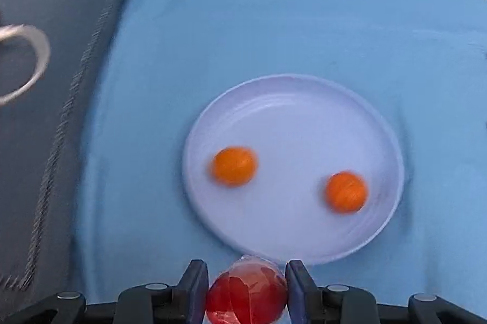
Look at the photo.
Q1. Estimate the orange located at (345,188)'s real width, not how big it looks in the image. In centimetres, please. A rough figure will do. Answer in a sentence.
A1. Edge to edge, the orange located at (345,188) spans 4 cm.

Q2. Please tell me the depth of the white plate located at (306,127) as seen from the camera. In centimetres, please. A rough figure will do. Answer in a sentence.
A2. The camera is separated from the white plate located at (306,127) by 39 cm.

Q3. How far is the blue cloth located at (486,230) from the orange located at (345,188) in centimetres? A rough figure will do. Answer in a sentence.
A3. Taking depth into account, the blue cloth located at (486,230) and the orange located at (345,188) are 15 cm apart.

